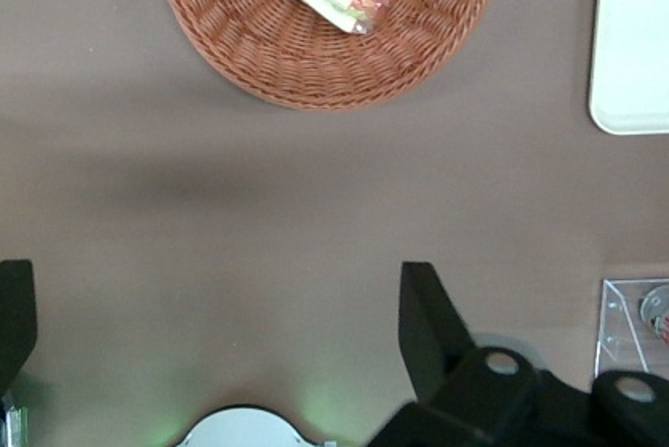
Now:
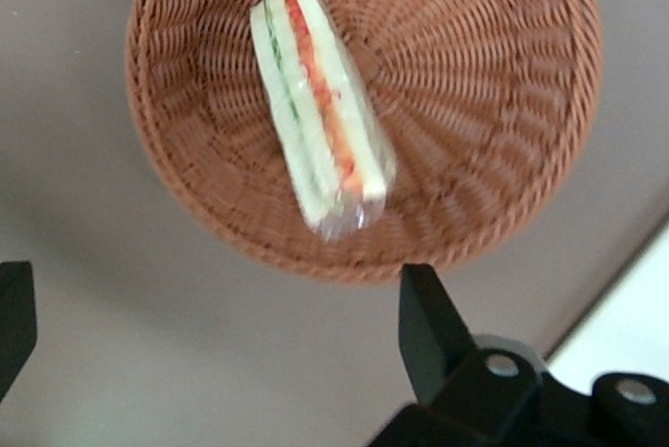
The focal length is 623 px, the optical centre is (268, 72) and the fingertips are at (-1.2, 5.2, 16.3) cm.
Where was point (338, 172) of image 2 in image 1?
out of view
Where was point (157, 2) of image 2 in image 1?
out of view
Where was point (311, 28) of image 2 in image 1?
out of view
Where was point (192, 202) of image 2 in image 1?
[276, 93]
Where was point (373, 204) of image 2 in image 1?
out of view
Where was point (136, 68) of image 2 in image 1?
[189, 22]
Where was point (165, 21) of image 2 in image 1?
out of view
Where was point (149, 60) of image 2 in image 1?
[195, 14]
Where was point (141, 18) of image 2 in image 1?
out of view
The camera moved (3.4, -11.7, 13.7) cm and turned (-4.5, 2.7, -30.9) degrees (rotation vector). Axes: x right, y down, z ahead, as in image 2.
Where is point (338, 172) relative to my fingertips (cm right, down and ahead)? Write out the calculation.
Match in image 1: out of view, so can't triangulate
Depth by eye ≈ 33.3 cm
Right of the camera = (x - centre x) × depth / focal length = (338 - 268) × 33.3 / 623 = 3.7 cm
Down from the camera = (y - centre y) × depth / focal length = (172 - 72) × 33.3 / 623 = 5.3 cm
From the fingertips = (right, down, depth) - fingertips = (3.7, 5.3, 33.3) - (-1.2, 5.2, 16.3) = (4.9, 0.1, 17.0) cm
Between the fingers? no
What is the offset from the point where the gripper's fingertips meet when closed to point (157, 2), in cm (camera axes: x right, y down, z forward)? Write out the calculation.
Match in image 1: out of view, so can't triangulate
Depth by eye ≈ 38.8 cm
Right of the camera = (x - centre x) × depth / focal length = (157 - 268) × 38.8 / 623 = -6.9 cm
Down from the camera = (y - centre y) × depth / focal length = (2 - 72) × 38.8 / 623 = -4.4 cm
From the fingertips = (right, down, depth) - fingertips = (-6.9, -4.4, 38.8) - (-1.2, 5.2, 16.3) = (-5.7, -9.6, 22.5) cm
Between the fingers? no
